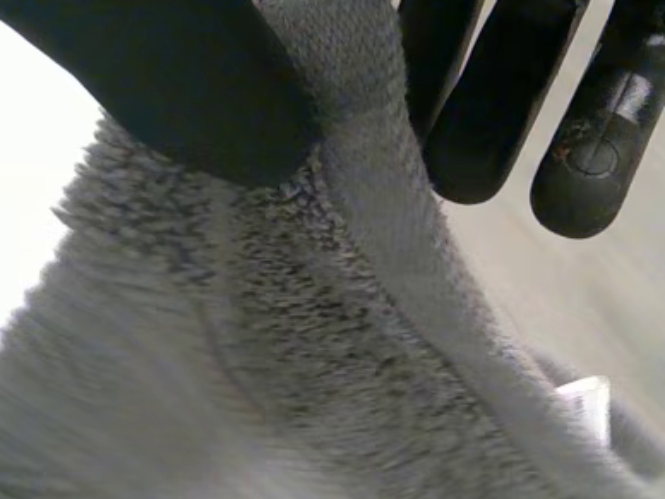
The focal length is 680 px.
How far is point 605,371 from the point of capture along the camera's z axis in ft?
1.848

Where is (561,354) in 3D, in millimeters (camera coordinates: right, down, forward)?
(198, 90, 578)

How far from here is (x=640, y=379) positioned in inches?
21.70

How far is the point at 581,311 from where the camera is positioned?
0.569 m

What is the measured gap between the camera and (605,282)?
55.8 cm

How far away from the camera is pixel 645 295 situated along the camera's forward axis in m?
0.545

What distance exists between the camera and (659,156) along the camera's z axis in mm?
533

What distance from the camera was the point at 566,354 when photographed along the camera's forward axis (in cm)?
57.7

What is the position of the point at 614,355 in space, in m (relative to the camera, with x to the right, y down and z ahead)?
(0.237, 0.089, 0.560)

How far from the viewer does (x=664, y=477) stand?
1.799ft

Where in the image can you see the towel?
[341,414]
